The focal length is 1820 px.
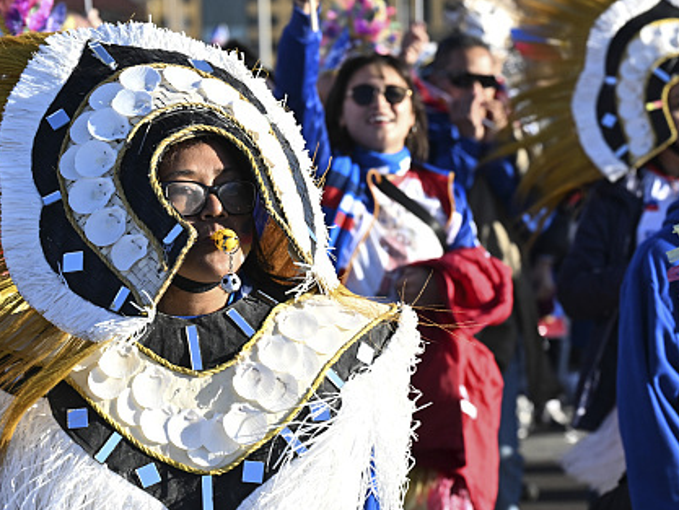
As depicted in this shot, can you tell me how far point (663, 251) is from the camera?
4.10 metres

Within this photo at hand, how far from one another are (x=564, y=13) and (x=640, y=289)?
3.03 metres

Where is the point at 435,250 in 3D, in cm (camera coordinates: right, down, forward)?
(28, -1, 524)

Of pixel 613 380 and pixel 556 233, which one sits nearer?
pixel 613 380

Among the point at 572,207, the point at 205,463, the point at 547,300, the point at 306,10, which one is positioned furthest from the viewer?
the point at 547,300

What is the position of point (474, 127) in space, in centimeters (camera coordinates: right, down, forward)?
(55, -52, 737)

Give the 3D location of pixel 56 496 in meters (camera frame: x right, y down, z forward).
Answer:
(-0.43, 0.37, 2.81)

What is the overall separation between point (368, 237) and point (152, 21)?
214 cm

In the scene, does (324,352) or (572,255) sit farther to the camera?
(572,255)

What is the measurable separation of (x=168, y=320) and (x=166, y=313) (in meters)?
0.01

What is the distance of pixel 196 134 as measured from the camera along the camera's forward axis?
2.87 metres

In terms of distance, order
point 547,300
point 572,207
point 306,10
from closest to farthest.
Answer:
point 306,10, point 572,207, point 547,300

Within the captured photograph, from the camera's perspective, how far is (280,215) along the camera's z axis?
2929 millimetres

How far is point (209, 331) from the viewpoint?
2.95 metres

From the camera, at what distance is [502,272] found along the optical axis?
5.13 meters

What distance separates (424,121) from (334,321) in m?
3.03

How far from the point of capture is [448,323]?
4900 millimetres

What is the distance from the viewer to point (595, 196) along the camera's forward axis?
6.01 m

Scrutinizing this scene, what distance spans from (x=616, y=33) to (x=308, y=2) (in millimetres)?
1962

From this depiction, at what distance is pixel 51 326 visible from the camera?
2.87 m

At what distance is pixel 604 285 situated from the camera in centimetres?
575

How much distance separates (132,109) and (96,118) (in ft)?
0.19

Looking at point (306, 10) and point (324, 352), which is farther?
point (306, 10)
